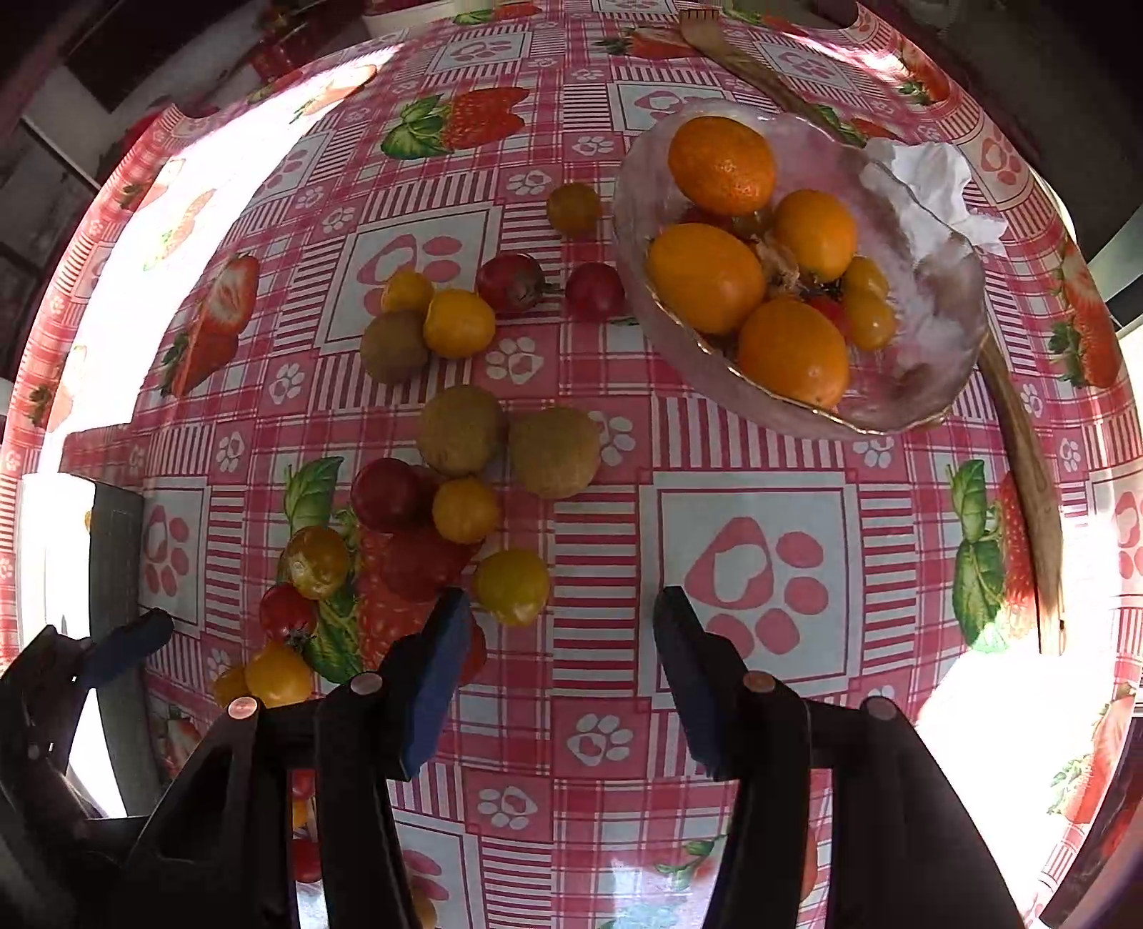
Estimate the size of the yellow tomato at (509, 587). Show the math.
Real size ≈ 2.2 cm
Edge pixels: (471, 587), (550, 587)
Size in pixels = 550 − 471 = 79 px
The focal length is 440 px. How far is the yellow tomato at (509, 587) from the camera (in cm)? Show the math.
Depth = focal length × real size ÷ size in pixels = 440 × 2.2 ÷ 79 = 12.3 cm
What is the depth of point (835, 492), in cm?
12.6
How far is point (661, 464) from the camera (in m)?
0.133
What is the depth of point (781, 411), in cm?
9.0
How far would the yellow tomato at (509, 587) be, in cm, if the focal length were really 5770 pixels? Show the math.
Depth = focal length × real size ÷ size in pixels = 5770 × 2.2 ÷ 79 = 160.7 cm
